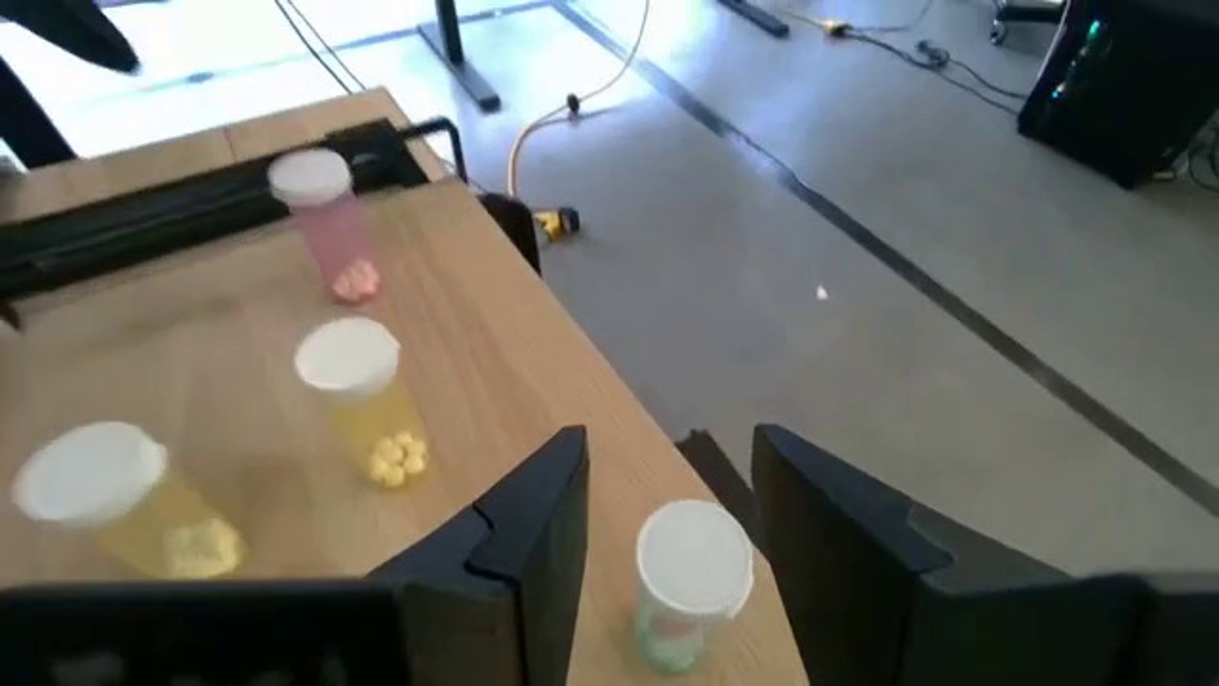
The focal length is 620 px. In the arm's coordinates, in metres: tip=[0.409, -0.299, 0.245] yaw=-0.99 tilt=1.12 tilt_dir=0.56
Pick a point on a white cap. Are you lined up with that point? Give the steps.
White cap: pixel (96, 469)
Spot straight below the gripper: (664, 542)
Offset right in the image ≈ -0.135 m
Offset up in the image ≈ 0.017 m
Image right, in the arm's axes = (cos(yaw), sin(yaw)) = (cos(-0.99), sin(-0.99)) = (0.549, -0.836)
Image up, in the arm's axes = (-sin(yaw), cos(yaw)) = (0.836, 0.549)
Move = offset right × image right + offset up × image up = -0.135 × (0.549, -0.836) + 0.017 × (0.836, 0.549) = (-0.060, 0.122) m
Goal = tip + move = (0.409, -0.299) + (-0.060, 0.122) = (0.349, -0.177) m
Length of the move = √((-0.060)² + 0.122²) = 0.136 m
Lined up (within 0.02 m)? 0.136 ≥ 0.02, so no
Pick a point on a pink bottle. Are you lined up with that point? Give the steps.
Pink bottle: pixel (307, 174)
Spot straight below the gripper: (664, 542)
Offset right in the image ≈ -0.124 m
Offset up in the image ≈ 0.137 m
Image right, in the arm's axes = (cos(yaw), sin(yaw)) = (cos(-0.99), sin(-0.99)) = (0.549, -0.836)
Image up, in the arm's axes = (-sin(yaw), cos(yaw)) = (0.836, 0.549)
Move = offset right × image right + offset up × image up = -0.124 × (0.549, -0.836) + 0.137 × (0.836, 0.549) = (0.046, 0.179) m
Goal = tip + move = (0.409, -0.299) + (0.046, 0.179) = (0.455, -0.120) m
Length of the move = √(0.046² + 0.179²) = 0.185 m
Lined up (within 0.02 m)? 0.185 ≥ 0.02, so no
